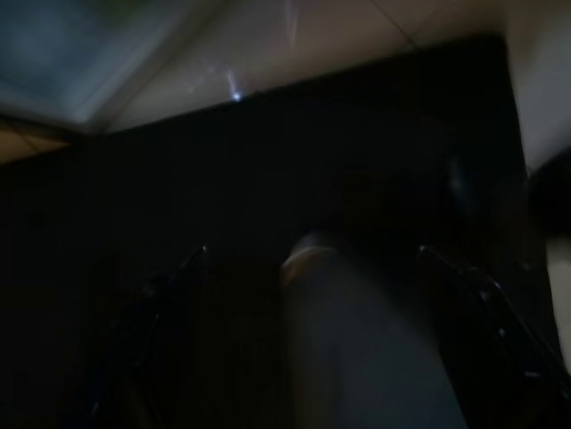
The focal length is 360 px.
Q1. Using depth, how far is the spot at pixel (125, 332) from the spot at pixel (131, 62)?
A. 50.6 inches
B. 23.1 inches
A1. B. 23.1 inches

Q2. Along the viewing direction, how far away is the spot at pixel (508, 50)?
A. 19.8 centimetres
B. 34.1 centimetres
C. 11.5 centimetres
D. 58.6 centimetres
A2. D. 58.6 centimetres

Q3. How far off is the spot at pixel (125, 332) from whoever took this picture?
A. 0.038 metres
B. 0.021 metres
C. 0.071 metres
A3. C. 0.071 metres

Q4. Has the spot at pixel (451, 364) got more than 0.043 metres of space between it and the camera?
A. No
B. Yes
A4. B. Yes

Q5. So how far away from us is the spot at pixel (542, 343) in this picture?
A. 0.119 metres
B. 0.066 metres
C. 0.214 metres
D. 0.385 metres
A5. B. 0.066 metres

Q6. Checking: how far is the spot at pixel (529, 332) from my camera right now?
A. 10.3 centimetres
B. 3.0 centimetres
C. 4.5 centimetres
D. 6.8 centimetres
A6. D. 6.8 centimetres

